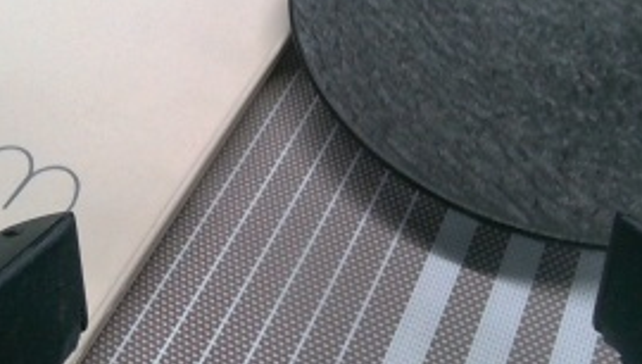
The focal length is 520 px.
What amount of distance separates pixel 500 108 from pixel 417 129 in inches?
1.38

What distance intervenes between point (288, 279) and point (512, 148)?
0.287ft

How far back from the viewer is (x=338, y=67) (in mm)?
187

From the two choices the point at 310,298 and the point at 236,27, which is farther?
the point at 236,27

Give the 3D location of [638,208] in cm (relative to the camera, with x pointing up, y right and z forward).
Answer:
(-0.8, 9.8, 16.6)

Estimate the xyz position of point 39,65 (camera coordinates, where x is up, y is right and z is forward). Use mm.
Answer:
(50, -120, 213)

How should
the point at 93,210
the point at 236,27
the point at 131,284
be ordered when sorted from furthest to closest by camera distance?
the point at 236,27, the point at 93,210, the point at 131,284

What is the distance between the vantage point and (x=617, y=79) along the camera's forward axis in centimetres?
20.0

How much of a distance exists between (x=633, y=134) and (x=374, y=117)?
0.091 meters

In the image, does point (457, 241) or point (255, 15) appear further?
point (255, 15)

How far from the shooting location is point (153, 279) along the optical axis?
0.170m

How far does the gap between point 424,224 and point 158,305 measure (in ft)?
0.308

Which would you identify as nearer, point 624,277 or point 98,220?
point 624,277

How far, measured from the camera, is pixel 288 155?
194 millimetres

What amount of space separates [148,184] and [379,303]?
93 mm

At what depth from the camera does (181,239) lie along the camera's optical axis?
0.582 feet

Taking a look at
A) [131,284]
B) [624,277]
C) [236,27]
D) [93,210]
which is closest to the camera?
[624,277]

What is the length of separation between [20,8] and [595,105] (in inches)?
9.61

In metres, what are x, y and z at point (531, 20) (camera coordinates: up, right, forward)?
(0.065, 0.084, 0.214)

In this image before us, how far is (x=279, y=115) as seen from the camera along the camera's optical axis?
0.203 m

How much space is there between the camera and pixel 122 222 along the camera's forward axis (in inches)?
7.07

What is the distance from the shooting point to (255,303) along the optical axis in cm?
16.7

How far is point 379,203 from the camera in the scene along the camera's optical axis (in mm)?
184
